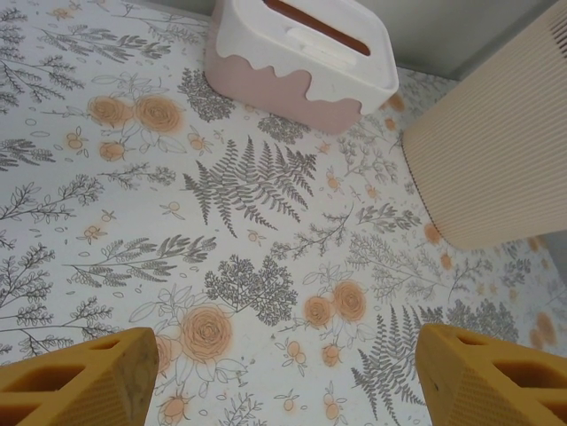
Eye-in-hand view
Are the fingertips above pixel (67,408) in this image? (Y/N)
Y.
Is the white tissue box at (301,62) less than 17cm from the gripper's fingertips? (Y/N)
N.
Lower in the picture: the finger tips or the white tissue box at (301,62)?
The finger tips.
